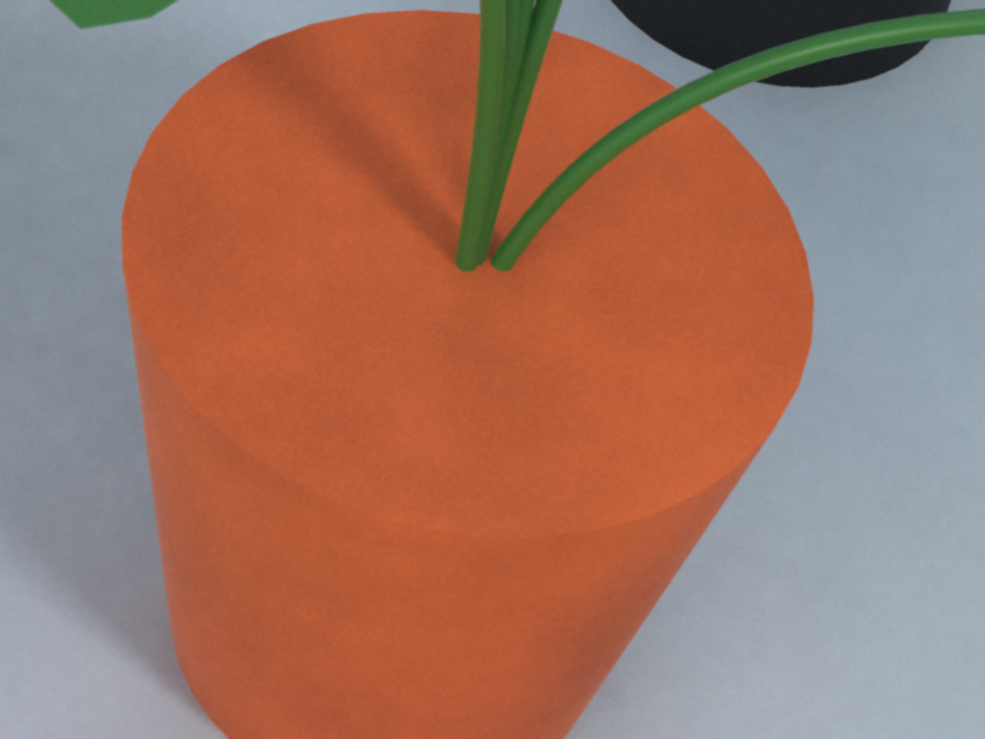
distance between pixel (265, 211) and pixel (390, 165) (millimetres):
25
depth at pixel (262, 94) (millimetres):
591
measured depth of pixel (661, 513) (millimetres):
548
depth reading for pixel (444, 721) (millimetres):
597
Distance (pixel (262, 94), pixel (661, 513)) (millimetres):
107
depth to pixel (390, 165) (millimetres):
586
